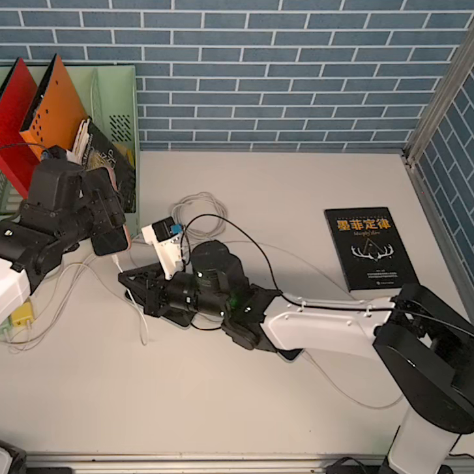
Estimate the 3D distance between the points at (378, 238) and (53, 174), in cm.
78.0
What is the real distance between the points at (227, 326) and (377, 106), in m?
0.756
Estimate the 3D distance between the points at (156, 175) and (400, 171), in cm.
62.2
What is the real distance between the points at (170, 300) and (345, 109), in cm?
70.9
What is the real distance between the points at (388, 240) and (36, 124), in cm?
78.1
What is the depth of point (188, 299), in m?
0.732
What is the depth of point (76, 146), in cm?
94.6
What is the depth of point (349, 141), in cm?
125.4
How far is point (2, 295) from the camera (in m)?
0.508
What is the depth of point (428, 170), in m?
1.221
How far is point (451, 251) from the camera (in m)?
1.115
